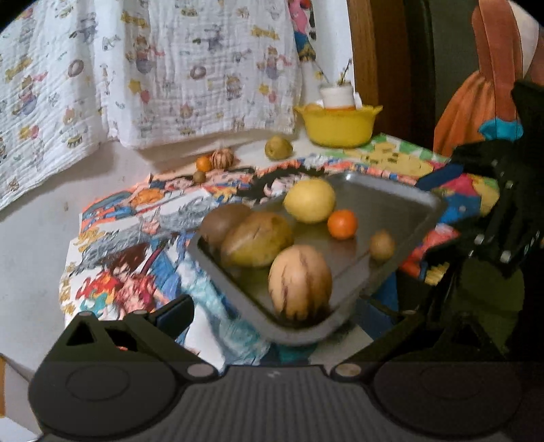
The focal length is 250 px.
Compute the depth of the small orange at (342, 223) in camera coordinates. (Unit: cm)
26.2 centimeters.
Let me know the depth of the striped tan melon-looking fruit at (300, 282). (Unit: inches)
6.7 inches.
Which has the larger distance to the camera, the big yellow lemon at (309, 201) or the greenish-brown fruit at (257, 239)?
The big yellow lemon.
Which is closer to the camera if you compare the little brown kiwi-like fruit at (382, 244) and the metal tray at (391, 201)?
The little brown kiwi-like fruit.
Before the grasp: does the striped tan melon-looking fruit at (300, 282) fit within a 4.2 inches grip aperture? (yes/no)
Yes.
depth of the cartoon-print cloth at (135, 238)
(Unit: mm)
314 millimeters.
